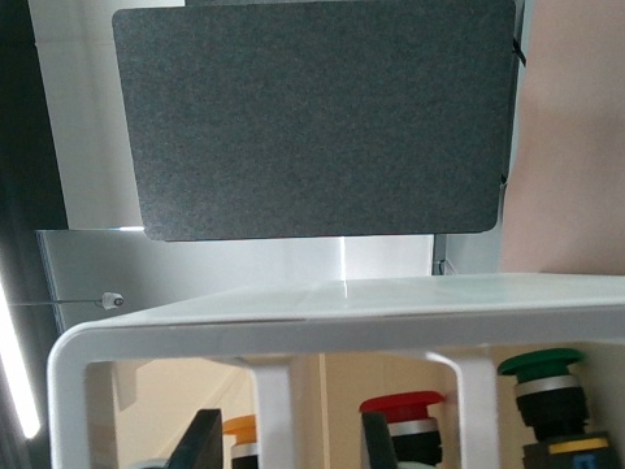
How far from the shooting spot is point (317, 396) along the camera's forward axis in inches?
7.87

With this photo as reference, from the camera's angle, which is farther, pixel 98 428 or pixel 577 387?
pixel 577 387

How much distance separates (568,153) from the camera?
0.435 metres

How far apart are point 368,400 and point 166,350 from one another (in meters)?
0.105

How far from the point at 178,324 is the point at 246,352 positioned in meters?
0.023

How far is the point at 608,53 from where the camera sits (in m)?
0.372

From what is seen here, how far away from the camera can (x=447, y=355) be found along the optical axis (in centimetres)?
16.0

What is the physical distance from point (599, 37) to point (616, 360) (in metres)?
0.294

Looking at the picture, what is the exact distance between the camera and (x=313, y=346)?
15.4 cm

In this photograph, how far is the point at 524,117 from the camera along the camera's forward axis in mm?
536

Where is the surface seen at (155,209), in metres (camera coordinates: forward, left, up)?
(2.704, 0.836, 0.128)

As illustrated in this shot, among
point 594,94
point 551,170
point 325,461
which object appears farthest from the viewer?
point 551,170

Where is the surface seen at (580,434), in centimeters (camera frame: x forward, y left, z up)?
(20.5, -11.3, -8.5)

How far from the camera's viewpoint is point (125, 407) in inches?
7.20

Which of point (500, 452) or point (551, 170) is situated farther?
point (551, 170)

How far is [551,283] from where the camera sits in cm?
27.0

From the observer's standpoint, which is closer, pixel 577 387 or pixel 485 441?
pixel 485 441

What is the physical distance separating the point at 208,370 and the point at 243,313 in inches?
5.19

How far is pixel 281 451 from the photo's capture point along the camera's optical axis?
0.157 m

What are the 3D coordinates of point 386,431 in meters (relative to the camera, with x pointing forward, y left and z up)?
(0.142, -0.022, -0.057)

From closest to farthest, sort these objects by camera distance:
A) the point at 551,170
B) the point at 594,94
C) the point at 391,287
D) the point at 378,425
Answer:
the point at 378,425 → the point at 391,287 → the point at 594,94 → the point at 551,170

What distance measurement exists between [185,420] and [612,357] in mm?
201

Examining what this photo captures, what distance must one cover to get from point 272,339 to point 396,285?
0.180 meters
